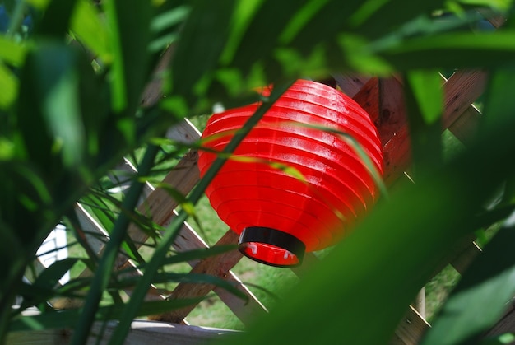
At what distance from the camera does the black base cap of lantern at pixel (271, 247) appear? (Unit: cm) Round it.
Roughly 161 cm from the viewpoint.
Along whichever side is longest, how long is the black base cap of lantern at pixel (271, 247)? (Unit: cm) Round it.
I'd say 9 cm.
